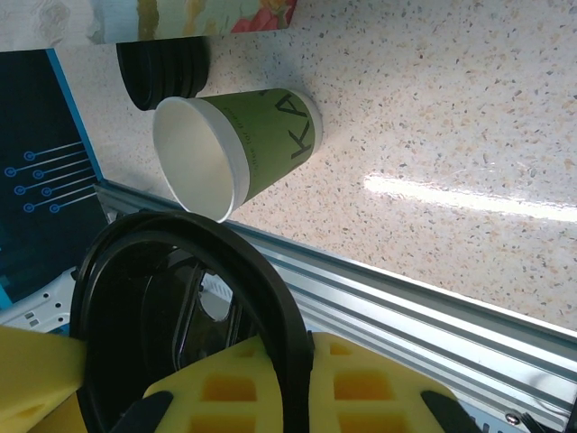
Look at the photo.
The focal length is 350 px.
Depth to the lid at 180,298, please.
around 0.129 m
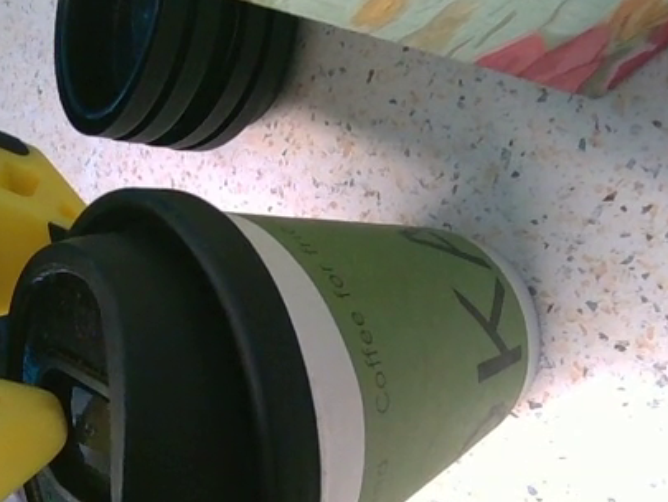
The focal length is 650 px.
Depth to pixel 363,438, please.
around 0.103 m
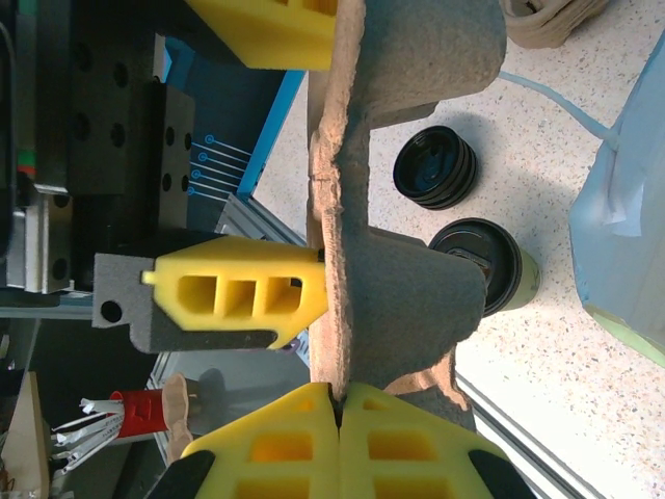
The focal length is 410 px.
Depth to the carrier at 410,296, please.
around 0.099 m
